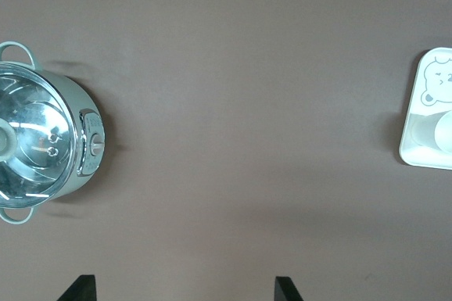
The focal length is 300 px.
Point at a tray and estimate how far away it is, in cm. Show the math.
Position in the image: (421, 96)
Edges: (425, 53), (425, 166)
Span in the image = 166 - 53 = 113 px
Real span: about 21.4 cm
Depth = focal length * real span / span in the image = 300 * 21.4 / 113 = 56.8 cm
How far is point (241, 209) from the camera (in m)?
0.64
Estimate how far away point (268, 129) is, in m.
0.61
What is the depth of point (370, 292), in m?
0.66
